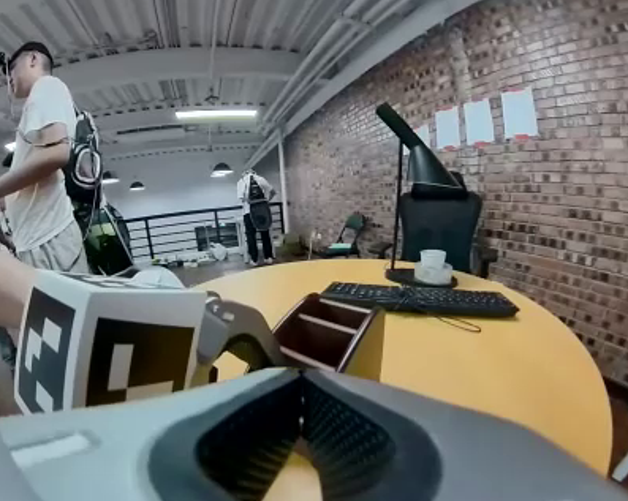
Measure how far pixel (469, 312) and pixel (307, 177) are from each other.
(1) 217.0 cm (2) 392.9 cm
2
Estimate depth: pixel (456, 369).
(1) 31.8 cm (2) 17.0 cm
1
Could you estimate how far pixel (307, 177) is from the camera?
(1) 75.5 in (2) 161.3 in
2
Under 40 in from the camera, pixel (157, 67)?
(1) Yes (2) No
2
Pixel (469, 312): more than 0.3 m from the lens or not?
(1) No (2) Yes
2
